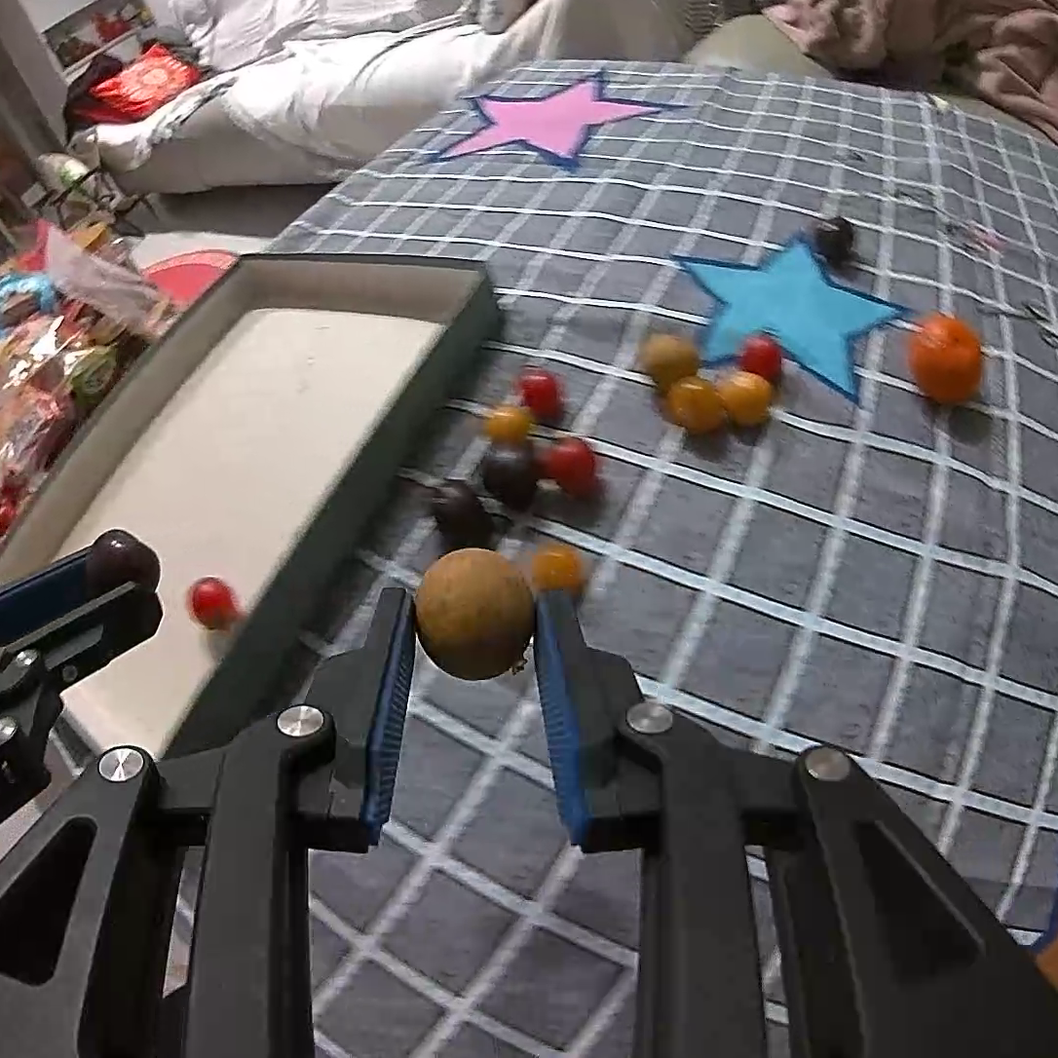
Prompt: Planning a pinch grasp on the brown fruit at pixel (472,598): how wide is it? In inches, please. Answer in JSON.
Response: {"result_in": 0.9}

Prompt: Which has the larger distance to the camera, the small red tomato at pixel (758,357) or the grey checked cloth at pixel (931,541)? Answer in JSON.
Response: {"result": "small red tomato"}

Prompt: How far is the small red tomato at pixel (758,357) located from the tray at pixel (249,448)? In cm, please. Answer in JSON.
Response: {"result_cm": 25.7}

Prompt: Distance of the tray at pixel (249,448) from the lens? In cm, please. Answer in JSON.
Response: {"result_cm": 30.9}

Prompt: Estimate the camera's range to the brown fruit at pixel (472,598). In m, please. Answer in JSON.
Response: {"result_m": 0.112}

